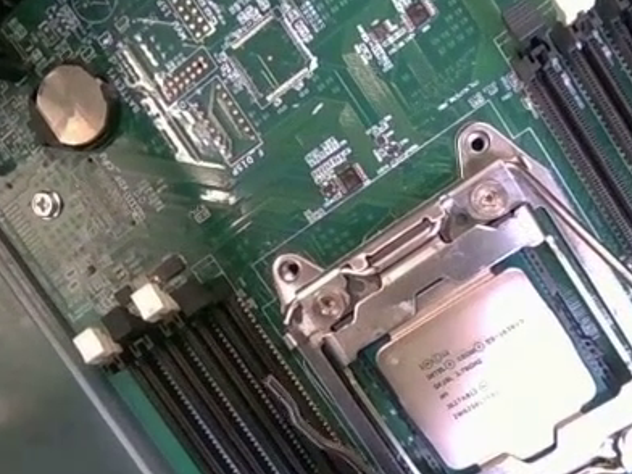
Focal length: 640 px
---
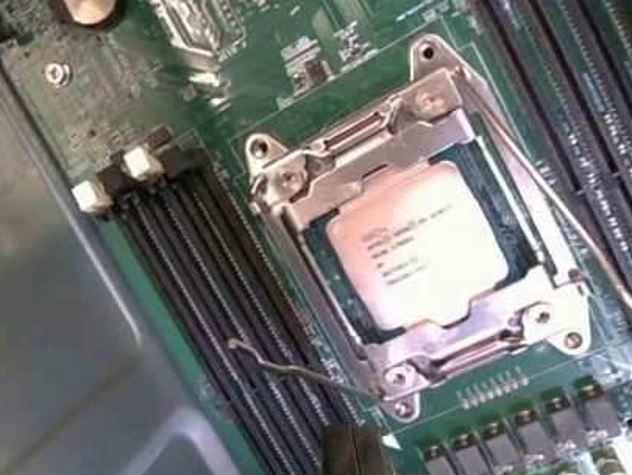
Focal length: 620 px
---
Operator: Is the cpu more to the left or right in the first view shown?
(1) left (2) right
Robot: 2
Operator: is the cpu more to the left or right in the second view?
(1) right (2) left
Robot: 1
